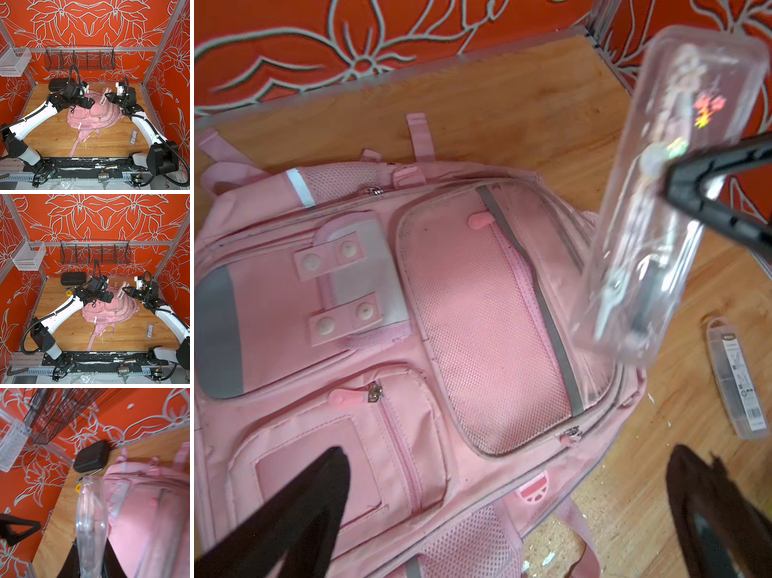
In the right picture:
A string stretched from point (x=401, y=66) to point (x=407, y=415) would measure 475mm.
Looking at point (x=401, y=66) and point (x=664, y=388), the camera sits closer to point (x=664, y=388).
A straight line from point (x=437, y=551) to point (x=541, y=513) would be 93mm long.
Relative to the camera, point (x=407, y=415) sits at a depth of 273mm.
Straight-line distance, point (x=520, y=470) to point (x=709, y=186): 223mm.
